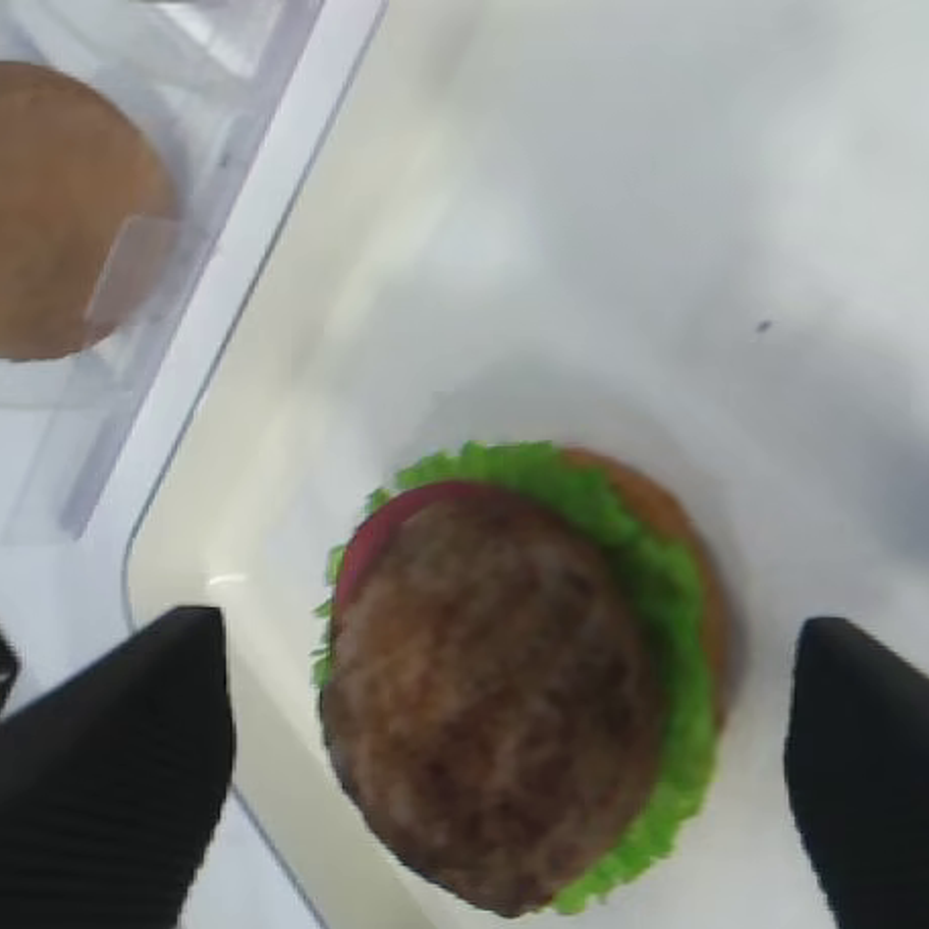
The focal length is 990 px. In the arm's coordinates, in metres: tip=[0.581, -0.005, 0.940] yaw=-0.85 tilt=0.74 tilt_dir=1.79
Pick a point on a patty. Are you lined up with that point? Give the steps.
Patty: pixel (494, 697)
Spot straight below the gripper: (860, 555)
Gap right in the image: about -0.057 m
Gap up in the image: about -0.030 m
Image right, in the arm's axes = (cos(yaw), sin(yaw)) = (cos(-0.85), sin(-0.85)) = (0.660, -0.751)
Image up, in the arm's axes = (-sin(yaw), cos(yaw)) = (0.751, 0.660)
Move = gap right * image right + gap up * image up = -0.057 * (0.660, -0.751) + (-0.030) * (0.751, 0.660) = (-0.060, 0.023) m
New position = tip + move = (0.581, -0.005) + (-0.060, 0.023) = (0.521, 0.018) m
Distance to move = sqrt((-0.060)^2 + 0.023^2) = 0.064 m
Lined up (within 0.02 m)? 0.064 >= 0.02, so no
